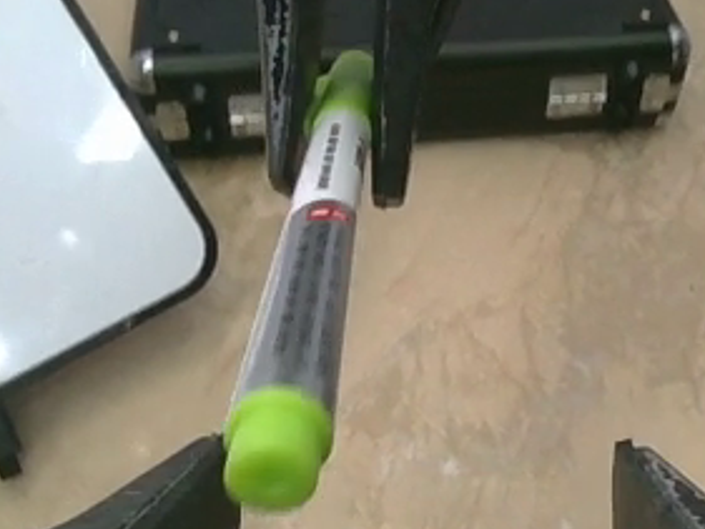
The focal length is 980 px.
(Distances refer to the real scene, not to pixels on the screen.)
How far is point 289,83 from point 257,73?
0.341 metres

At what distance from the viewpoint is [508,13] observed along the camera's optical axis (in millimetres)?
533

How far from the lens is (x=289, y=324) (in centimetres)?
10.5

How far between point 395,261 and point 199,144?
0.414 ft

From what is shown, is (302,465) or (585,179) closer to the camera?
(302,465)

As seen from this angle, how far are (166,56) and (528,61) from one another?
18.4 centimetres

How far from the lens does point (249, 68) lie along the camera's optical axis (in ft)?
1.666

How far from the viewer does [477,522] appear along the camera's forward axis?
15.32 inches

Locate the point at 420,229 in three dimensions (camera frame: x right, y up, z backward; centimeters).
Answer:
(3.6, 1.8, -50.5)

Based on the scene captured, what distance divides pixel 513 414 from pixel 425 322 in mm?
65

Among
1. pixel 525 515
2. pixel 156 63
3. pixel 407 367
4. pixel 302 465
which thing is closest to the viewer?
pixel 302 465

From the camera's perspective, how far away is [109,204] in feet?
1.426

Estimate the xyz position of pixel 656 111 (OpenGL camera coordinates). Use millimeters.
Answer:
(171, 87, -540)

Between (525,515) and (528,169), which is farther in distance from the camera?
(528,169)

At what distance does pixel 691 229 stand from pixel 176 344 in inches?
10.49

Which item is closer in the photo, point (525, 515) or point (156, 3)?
point (525, 515)

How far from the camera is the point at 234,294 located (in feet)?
1.569

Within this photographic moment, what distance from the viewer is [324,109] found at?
0.179 metres

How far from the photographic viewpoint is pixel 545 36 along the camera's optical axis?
0.517 metres

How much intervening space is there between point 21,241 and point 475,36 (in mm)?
249

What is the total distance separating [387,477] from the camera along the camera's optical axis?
1.333 feet

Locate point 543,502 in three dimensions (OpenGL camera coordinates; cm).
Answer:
(7.9, -9.8, -39.4)

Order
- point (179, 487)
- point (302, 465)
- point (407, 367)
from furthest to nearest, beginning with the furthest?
1. point (407, 367)
2. point (179, 487)
3. point (302, 465)
